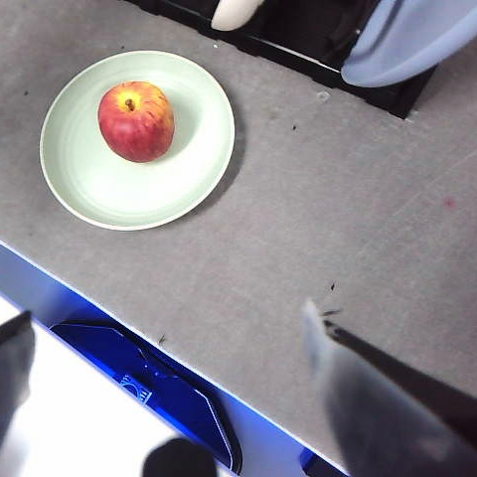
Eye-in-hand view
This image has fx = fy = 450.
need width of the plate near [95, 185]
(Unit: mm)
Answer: 198mm
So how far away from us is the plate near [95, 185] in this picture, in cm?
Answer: 46.2cm
